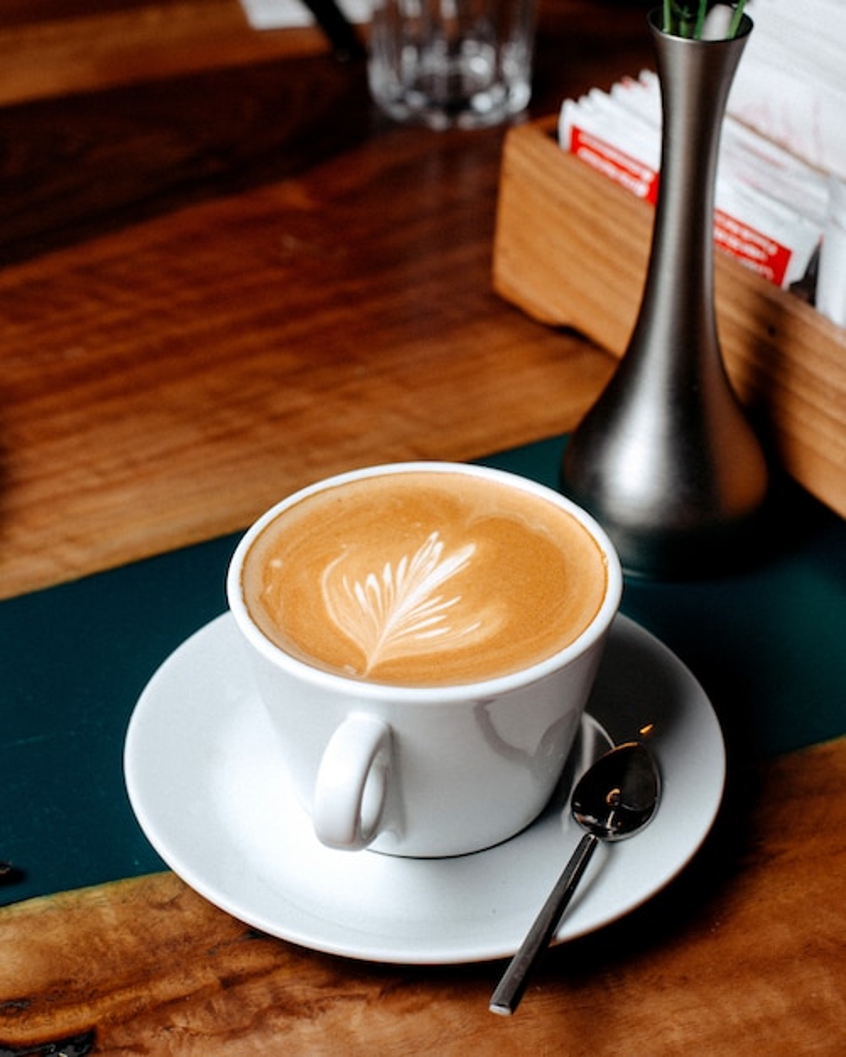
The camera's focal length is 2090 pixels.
How much more distant from the viewpoint is the silver metal vase near (672,360) than the metal teaspoon near (601,819)? Use millimetres. Answer: 99
Checking: how far is the white saucer from my camera right now? Use millimetres. Answer: 517
What is the depth value of the white coffee cup? Use millimetres. Answer: 500
Say whether the spoon handle near (541,929) is located less than 600 mm from the camera that shot this. Yes or no? Answer: yes
What depth would a depth sensor at the camera report for the point at (779,325)? Use millimetres. Answer: 652
Has the point at (350,706) got more than 400 mm of space between it and the camera? Yes or no? Answer: yes
At what distance from the camera does the point at (444,890) appear? Use millimetres. Answer: 518
